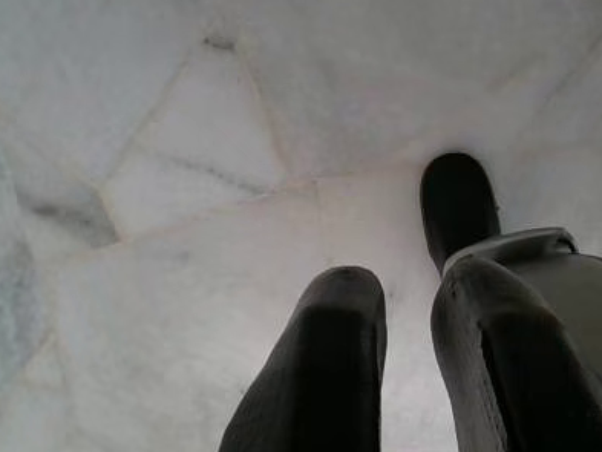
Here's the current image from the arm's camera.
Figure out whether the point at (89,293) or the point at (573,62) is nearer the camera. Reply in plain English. Closer: the point at (573,62)
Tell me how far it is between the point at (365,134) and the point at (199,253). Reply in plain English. approx 21.7 cm
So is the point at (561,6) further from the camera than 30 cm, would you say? yes
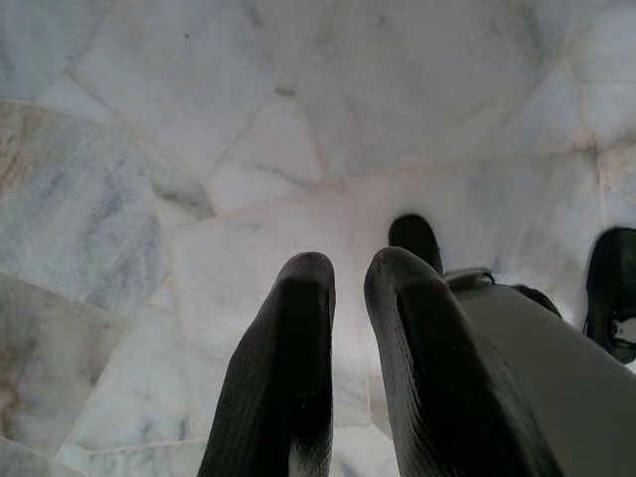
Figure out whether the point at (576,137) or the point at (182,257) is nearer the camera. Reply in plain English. Closer: the point at (576,137)
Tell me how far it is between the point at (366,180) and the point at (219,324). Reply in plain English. approx 35.3 cm
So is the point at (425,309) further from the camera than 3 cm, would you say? yes
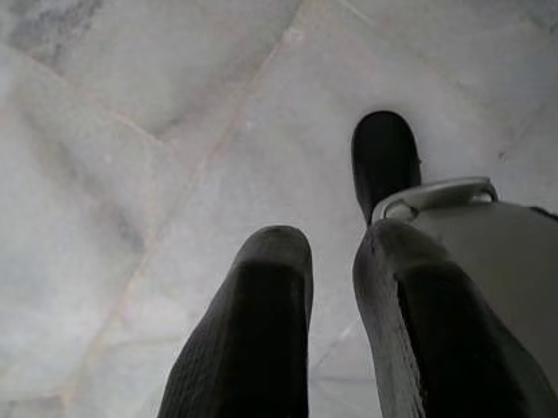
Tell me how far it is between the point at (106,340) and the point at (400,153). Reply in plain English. approx 43.7 cm
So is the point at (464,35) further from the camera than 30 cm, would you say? yes
